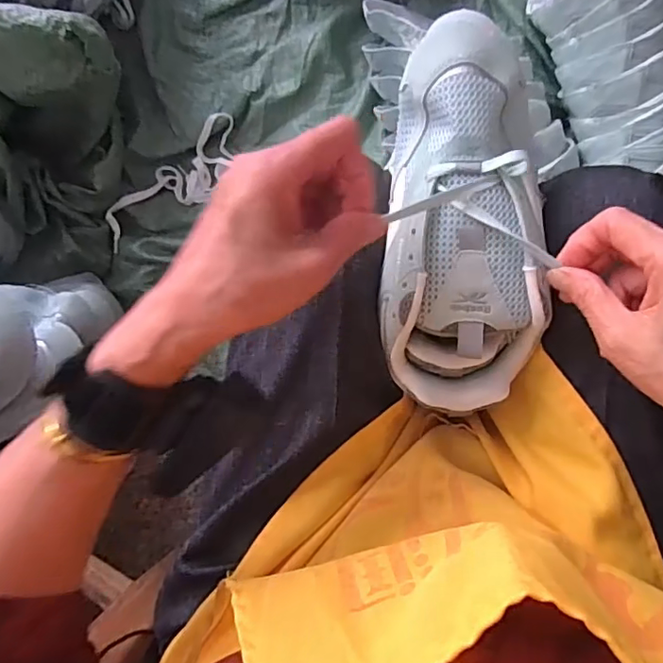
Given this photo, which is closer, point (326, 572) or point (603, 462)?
point (326, 572)

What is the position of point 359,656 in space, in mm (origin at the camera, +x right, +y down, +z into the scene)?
(14, 136, 245)

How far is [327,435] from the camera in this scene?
367 millimetres

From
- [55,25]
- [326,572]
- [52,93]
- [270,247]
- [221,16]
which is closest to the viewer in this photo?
[270,247]

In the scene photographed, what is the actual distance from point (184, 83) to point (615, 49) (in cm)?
60.6

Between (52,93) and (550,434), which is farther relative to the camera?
(52,93)

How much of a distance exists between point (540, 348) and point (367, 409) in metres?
0.13

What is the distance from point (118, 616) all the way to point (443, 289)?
0.46 metres

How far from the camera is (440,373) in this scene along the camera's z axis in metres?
0.38

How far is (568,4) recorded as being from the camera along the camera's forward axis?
63.0 centimetres

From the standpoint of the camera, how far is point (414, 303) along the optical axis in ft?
1.10

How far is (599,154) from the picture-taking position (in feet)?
2.11

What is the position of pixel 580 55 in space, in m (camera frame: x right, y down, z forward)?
(0.313, -0.347, 0.636)

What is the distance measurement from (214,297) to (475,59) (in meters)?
0.21

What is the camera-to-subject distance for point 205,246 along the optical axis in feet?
0.87

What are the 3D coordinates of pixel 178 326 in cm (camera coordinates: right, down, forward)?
(-6.7, -0.4, 25.7)

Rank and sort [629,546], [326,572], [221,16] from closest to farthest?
[326,572] → [629,546] → [221,16]

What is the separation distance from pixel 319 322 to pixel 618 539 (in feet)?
0.75

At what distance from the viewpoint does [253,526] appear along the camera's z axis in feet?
1.23

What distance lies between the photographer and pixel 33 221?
80.8cm

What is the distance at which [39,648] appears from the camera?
0.967ft

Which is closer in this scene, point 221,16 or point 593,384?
point 593,384

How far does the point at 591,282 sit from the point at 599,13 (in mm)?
506
